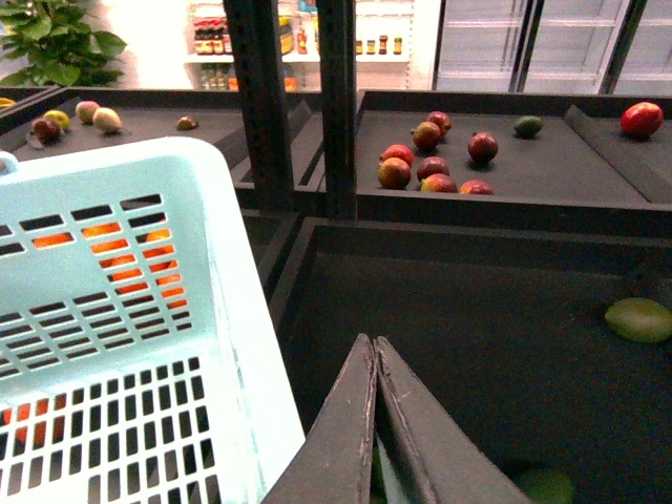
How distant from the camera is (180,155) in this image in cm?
25.3

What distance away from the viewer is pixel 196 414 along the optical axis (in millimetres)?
338

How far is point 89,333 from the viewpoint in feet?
1.06

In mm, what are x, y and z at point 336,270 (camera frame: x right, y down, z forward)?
(0, 25, 795)

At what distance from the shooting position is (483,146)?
104.1 cm

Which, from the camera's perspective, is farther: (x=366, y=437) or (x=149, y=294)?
(x=149, y=294)

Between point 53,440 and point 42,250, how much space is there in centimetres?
16.0

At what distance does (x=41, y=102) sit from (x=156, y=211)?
155.7cm

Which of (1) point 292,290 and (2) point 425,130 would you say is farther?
(2) point 425,130

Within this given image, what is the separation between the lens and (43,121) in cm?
128.2

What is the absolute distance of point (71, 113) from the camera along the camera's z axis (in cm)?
149.2

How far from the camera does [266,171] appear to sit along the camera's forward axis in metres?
0.81

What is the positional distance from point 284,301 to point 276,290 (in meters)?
0.03

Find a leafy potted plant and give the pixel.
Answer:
(57, 41)

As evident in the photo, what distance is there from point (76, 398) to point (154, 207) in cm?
19.3

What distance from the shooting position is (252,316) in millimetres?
185

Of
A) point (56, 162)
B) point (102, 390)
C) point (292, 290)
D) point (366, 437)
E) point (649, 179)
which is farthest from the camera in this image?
point (649, 179)

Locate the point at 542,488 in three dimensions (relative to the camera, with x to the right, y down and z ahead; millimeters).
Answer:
(216, 243, 434)
